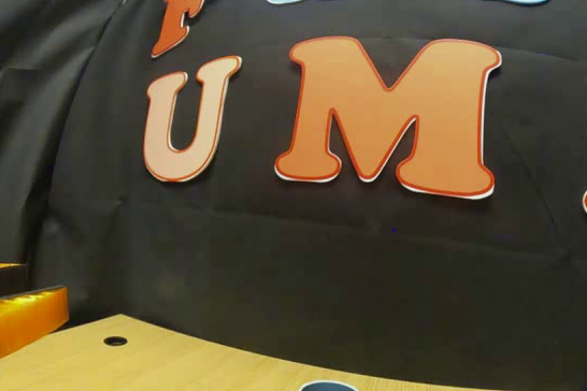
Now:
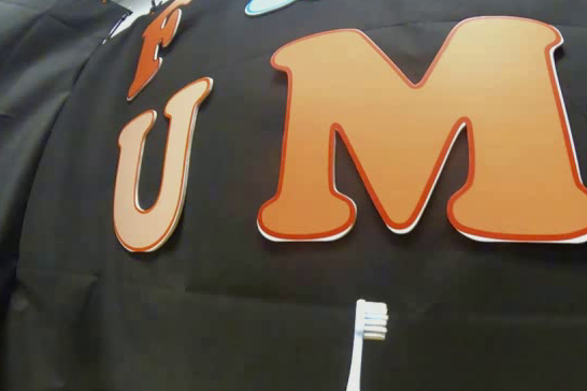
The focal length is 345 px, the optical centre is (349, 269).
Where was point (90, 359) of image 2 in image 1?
[115, 269]
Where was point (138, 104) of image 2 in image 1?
[165, 63]
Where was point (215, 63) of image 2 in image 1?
[240, 42]
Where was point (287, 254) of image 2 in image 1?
[293, 188]
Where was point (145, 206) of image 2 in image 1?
[179, 147]
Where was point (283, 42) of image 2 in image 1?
[299, 38]
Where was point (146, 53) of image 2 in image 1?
[171, 18]
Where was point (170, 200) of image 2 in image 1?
[204, 145]
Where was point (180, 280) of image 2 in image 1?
[208, 203]
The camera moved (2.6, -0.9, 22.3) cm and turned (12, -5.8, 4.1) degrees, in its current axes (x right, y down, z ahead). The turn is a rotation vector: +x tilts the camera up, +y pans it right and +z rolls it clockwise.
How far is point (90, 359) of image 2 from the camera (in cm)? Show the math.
In image 1: (115, 269)
Lens distortion: too large to triangulate
Depth ≈ 57.8 cm
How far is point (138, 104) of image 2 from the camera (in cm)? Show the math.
In image 1: (165, 63)
Lens distortion: too large to triangulate
Depth ≈ 54.2 cm
